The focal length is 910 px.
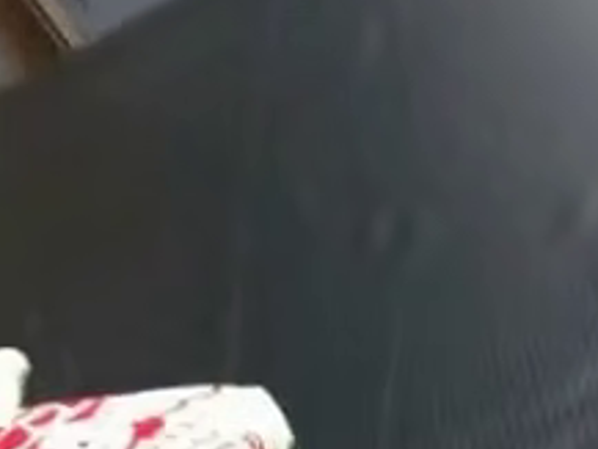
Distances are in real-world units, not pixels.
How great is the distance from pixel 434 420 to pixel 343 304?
5.9 centimetres

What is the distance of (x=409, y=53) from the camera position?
0.381 metres

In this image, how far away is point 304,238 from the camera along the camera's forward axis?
0.323 meters

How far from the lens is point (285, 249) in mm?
323

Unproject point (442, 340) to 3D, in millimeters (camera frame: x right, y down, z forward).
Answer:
(38, 32, 258)

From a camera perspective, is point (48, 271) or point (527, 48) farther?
point (48, 271)

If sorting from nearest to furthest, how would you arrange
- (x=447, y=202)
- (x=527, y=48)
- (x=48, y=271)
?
(x=447, y=202) → (x=527, y=48) → (x=48, y=271)

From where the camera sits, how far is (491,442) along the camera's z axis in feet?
0.740

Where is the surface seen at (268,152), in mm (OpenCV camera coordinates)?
(-14, -29, 377)

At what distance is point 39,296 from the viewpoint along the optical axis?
38.4cm

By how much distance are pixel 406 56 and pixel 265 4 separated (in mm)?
134

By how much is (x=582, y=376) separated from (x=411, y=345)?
48 millimetres

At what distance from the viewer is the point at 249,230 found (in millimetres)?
343

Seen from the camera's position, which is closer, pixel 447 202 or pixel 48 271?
pixel 447 202

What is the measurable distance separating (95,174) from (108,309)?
0.377 ft

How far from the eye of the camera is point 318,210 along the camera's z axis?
0.331 metres

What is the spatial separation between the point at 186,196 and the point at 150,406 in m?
0.148

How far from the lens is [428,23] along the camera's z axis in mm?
390

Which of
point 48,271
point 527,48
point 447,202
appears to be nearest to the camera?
point 447,202

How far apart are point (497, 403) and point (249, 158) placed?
0.589ft

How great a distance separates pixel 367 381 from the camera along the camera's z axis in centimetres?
25.9

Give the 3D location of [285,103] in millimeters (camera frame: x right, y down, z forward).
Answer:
(-8, -51, 402)
